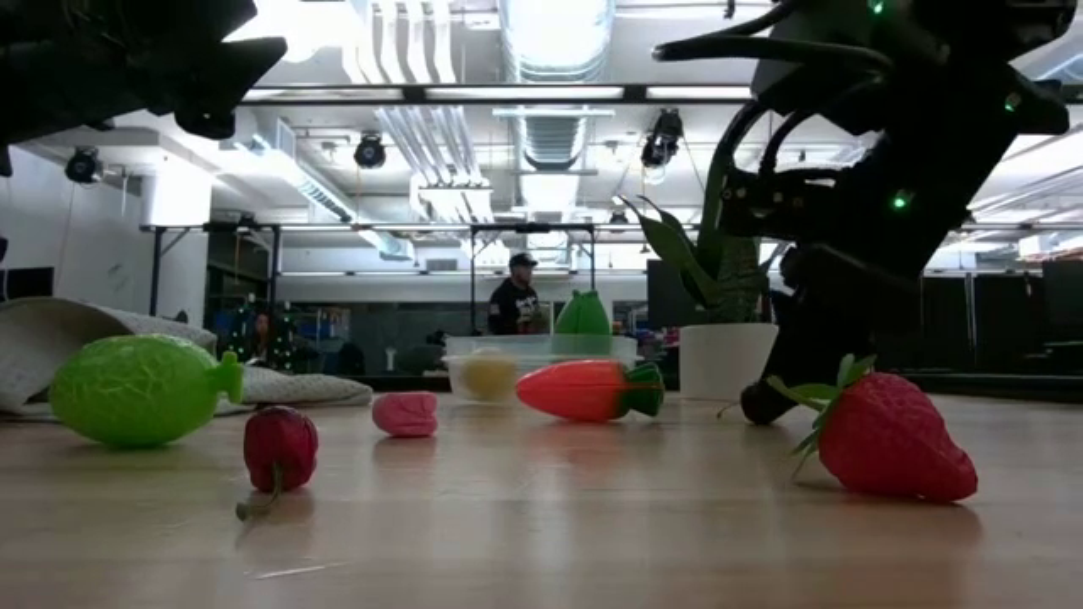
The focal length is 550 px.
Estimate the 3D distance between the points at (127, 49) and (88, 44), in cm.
2.7
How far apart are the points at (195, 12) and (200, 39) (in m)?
0.02
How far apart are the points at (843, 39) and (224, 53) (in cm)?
41.1
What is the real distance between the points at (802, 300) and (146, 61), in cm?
39.2
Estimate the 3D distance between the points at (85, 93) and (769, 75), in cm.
41.9
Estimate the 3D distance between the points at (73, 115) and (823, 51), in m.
0.45
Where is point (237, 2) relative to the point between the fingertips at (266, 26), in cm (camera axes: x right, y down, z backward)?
-0.4, -0.1, 2.9
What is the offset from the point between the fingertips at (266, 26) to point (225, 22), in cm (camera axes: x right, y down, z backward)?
-1.0, 1.4, 3.2
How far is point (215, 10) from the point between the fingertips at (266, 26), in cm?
3.8
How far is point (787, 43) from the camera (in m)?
0.26
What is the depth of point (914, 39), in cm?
24.2
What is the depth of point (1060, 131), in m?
0.27
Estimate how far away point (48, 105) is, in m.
0.35
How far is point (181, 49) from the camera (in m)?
0.34
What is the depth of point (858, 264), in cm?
22.5
